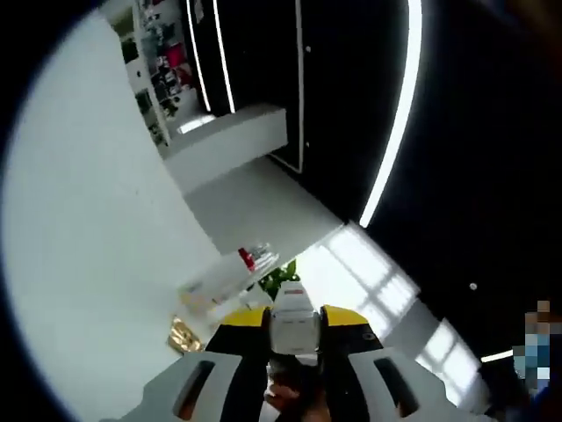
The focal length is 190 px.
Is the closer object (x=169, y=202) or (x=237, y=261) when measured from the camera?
(x=237, y=261)

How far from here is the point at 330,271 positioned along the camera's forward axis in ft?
8.364

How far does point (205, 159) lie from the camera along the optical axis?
244.7 cm

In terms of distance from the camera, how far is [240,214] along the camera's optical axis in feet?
10.218

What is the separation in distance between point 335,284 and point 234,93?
4523mm

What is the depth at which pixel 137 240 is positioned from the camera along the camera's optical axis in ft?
0.630

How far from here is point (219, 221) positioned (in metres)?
3.038

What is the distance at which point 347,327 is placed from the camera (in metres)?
0.079

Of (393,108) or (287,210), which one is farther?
(287,210)

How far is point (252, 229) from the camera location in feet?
9.628

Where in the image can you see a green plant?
(280, 277)

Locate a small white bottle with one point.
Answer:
(294, 314)

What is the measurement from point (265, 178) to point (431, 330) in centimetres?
408.2

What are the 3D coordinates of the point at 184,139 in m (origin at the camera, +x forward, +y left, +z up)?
(2.265, 1.566, 1.224)

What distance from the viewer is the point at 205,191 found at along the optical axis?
3.479 m

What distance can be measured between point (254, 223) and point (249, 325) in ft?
9.770

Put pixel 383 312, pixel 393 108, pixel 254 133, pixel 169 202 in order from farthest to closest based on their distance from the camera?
pixel 254 133
pixel 383 312
pixel 393 108
pixel 169 202

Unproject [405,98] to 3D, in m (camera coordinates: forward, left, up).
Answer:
(1.106, -0.992, 1.059)

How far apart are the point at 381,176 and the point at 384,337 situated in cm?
208.3
